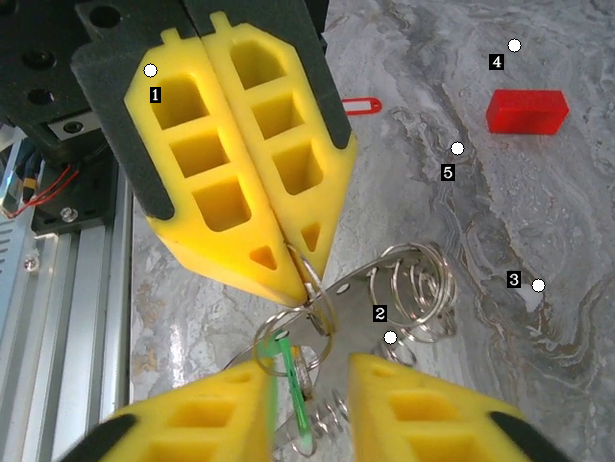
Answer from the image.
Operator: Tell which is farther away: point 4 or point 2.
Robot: point 4
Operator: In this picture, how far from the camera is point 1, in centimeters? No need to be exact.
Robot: 8 cm
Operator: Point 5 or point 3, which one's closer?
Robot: point 3
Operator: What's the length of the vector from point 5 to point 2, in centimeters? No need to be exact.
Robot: 20 cm
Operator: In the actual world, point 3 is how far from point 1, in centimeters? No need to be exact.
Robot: 29 cm
